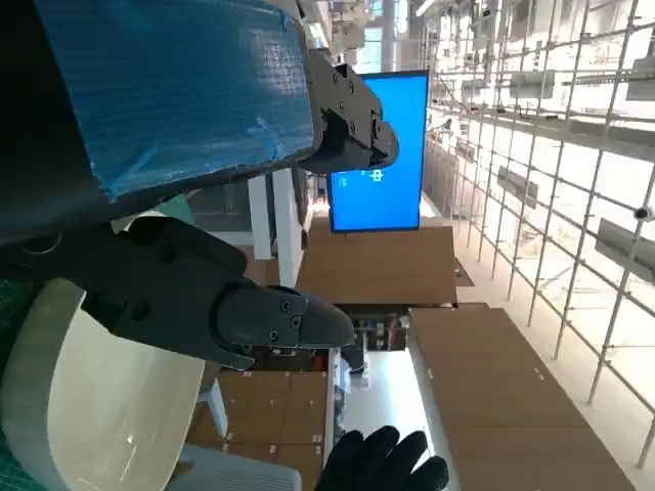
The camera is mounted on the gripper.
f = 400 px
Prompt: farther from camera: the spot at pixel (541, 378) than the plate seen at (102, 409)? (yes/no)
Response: Yes.

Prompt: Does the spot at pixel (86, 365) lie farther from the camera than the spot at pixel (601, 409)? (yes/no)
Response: No.

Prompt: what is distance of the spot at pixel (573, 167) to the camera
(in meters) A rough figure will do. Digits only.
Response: 3.7

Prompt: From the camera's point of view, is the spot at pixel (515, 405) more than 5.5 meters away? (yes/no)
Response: No.

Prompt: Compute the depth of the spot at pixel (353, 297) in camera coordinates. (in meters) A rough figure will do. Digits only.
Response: 3.5

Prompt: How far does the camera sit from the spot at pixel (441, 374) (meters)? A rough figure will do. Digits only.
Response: 2.8

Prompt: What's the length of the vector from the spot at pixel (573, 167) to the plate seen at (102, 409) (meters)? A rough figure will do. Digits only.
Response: 4.2

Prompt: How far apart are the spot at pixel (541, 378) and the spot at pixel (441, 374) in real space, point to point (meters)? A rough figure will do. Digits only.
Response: 0.7

